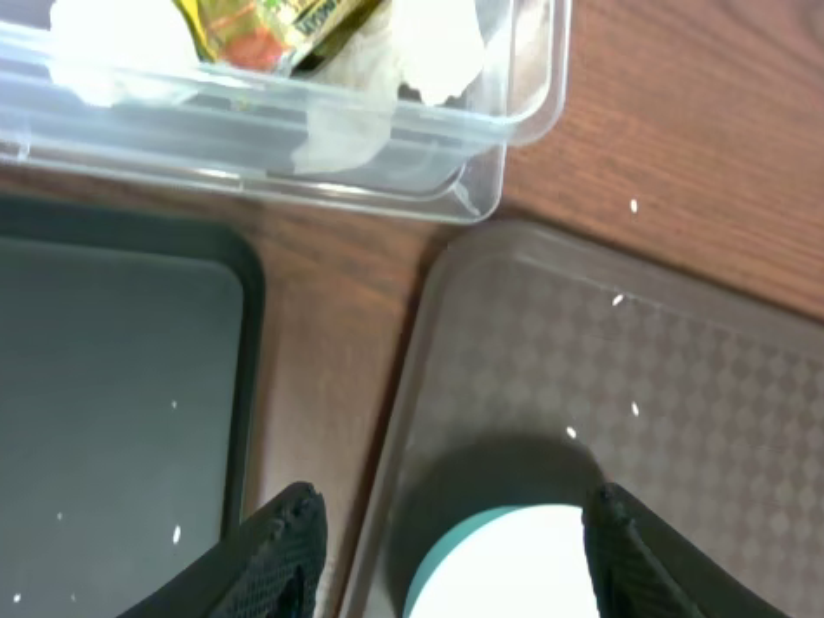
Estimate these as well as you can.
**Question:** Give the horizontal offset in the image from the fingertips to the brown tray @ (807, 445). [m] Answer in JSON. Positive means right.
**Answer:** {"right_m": 0.21}

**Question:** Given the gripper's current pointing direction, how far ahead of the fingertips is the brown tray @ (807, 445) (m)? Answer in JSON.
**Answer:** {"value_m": 0.19}

